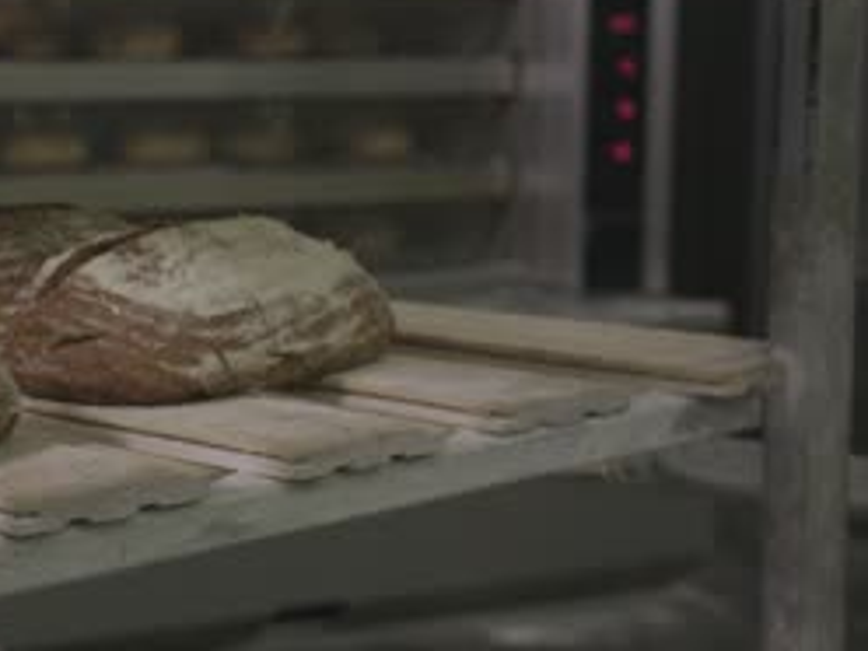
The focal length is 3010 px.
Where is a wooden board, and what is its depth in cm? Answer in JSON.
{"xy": [253, 435], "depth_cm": 135.7}
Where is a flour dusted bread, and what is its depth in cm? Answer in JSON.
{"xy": [194, 316], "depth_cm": 143.9}
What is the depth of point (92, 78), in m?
3.198
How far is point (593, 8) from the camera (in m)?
3.373
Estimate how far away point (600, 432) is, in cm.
146.5
